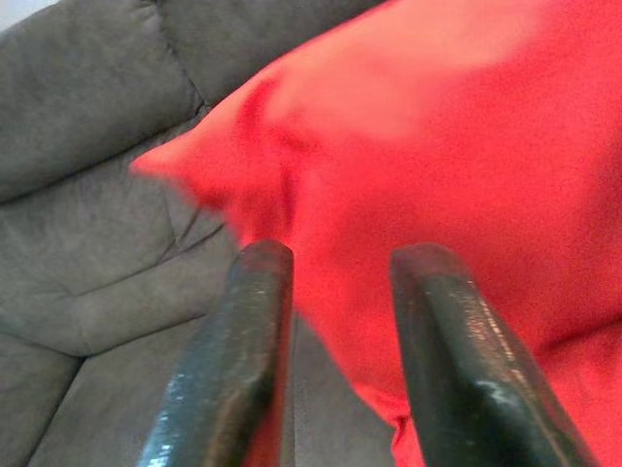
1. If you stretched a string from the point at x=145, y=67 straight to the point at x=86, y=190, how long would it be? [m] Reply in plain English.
Taking depth into account, the point at x=145, y=67 and the point at x=86, y=190 are 0.232 m apart.
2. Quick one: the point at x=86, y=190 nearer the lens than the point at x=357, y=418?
Nope
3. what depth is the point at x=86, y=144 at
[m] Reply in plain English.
The range from the camera to the point at x=86, y=144 is 0.602 m.
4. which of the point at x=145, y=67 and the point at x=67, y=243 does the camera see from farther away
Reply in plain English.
Of the point at x=145, y=67 and the point at x=67, y=243, the camera is farther from the point at x=67, y=243.
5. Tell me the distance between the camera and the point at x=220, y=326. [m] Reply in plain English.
From the lens, the point at x=220, y=326 is about 0.062 m away.
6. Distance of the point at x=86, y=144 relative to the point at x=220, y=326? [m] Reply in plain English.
Between the point at x=220, y=326 and the point at x=86, y=144, the distance is 0.652 m.
